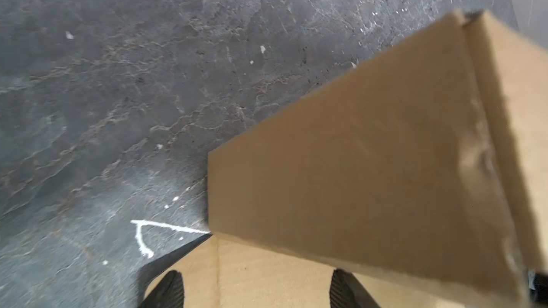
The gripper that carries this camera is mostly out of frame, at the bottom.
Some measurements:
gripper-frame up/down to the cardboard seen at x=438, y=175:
5.9 cm up
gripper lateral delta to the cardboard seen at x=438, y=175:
3.6 cm right
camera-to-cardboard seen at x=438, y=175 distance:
5.1 cm
